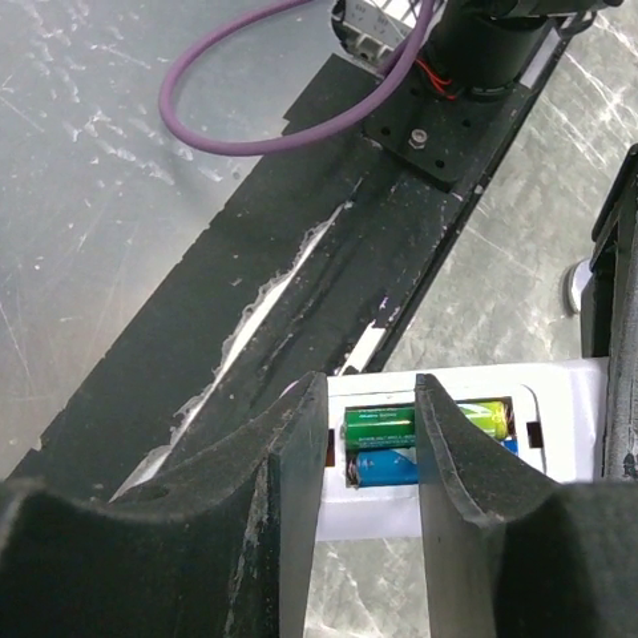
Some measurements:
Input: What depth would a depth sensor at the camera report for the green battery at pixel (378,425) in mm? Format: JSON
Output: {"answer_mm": 156}
